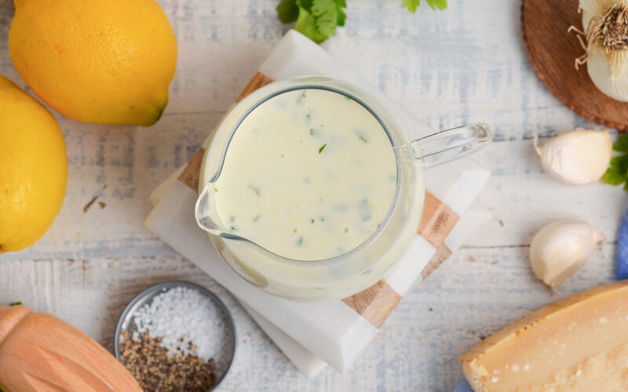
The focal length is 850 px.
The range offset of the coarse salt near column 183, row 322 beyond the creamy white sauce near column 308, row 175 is 102 mm.
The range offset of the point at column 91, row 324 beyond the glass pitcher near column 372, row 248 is 116 mm.
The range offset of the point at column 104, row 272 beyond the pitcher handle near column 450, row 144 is 113 mm.
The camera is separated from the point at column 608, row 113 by 445 mm.
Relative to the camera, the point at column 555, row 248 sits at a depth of 439 mm.
